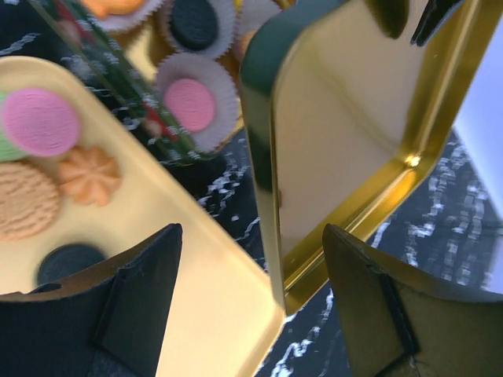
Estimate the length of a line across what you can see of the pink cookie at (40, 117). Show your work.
Actual span ≈ 4.5 cm
Opposite edges: (40, 89), (40, 156)
Apparent span = 156 − 89 = 67 px
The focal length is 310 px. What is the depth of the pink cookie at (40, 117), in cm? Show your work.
Depth = focal length × actual span / apparent span = 310 × 4.5 / 67 = 20.8 cm
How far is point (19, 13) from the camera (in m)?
0.206
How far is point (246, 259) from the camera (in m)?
0.284
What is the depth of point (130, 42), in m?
0.237
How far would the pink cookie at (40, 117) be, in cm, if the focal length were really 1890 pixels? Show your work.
Depth = focal length × actual span / apparent span = 1890 × 4.5 / 67 = 126.9 cm
